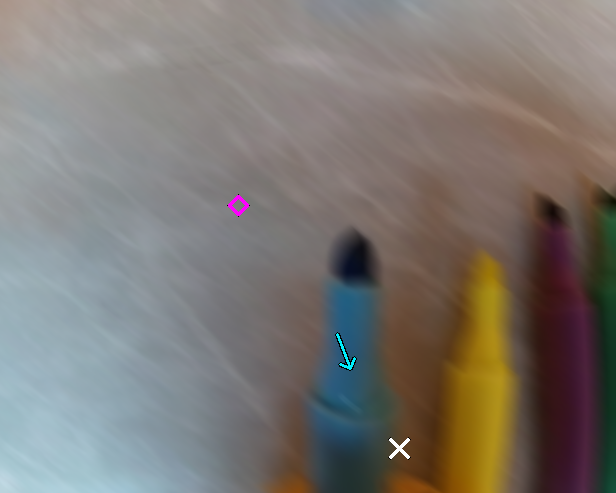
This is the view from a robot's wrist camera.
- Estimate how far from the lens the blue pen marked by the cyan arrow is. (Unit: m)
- 0.059m or so.
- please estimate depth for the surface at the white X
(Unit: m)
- Somewhere near 0.091m.
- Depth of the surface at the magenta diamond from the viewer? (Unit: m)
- The camera is 0.102m from the surface at the magenta diamond.
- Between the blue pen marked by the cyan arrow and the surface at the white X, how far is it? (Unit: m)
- Roughly 0.047m in a straight line.
